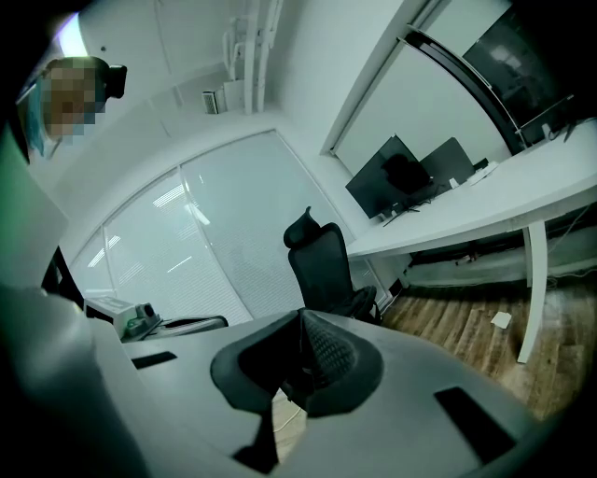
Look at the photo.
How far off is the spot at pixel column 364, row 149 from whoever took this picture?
Maybe 1210 mm.
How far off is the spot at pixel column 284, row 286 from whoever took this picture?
Maybe 1172 mm.
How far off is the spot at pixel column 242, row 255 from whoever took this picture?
Maybe 1158 mm.
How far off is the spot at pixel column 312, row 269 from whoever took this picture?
Maybe 871 mm.
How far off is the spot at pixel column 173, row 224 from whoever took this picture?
Maybe 1069 mm.
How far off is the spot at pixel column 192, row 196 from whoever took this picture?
Maybe 1176 mm.
